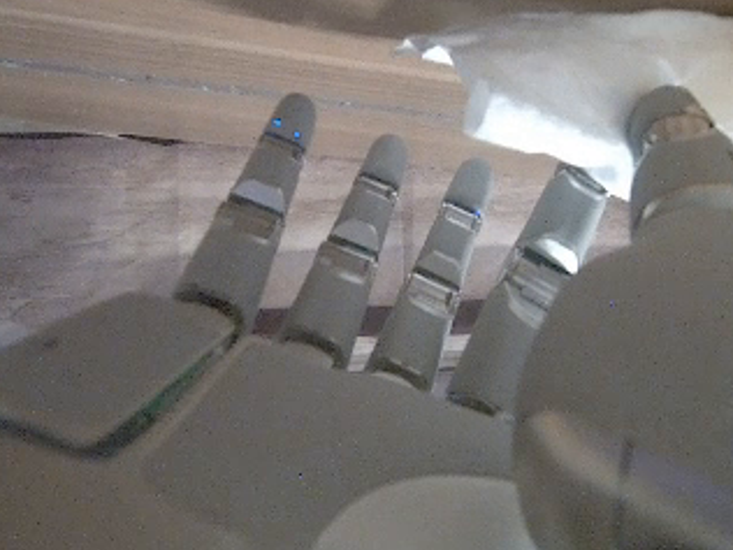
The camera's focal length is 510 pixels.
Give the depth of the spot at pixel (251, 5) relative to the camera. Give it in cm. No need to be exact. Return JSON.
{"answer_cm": 17}
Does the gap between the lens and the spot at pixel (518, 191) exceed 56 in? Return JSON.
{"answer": false}
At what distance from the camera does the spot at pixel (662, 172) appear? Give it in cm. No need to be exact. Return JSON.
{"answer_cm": 8}
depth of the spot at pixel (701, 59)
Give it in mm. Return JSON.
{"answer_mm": 112}
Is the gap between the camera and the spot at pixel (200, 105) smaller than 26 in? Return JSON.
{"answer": true}
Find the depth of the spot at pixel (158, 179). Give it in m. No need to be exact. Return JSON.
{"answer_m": 0.55}
